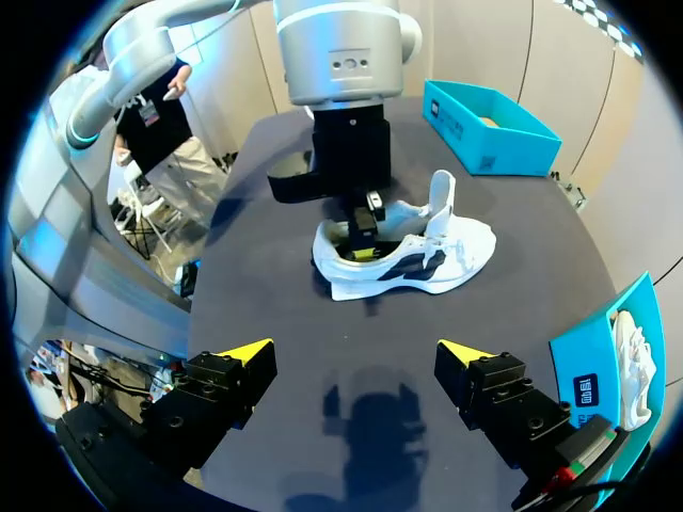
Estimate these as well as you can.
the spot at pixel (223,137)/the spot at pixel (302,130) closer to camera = the spot at pixel (302,130)
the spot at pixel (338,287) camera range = 330 mm
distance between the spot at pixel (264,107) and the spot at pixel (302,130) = 1531 mm
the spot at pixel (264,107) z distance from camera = 1588 mm
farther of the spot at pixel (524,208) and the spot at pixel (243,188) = the spot at pixel (243,188)
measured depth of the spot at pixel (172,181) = 963 mm
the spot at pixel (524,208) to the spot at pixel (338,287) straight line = 456 mm
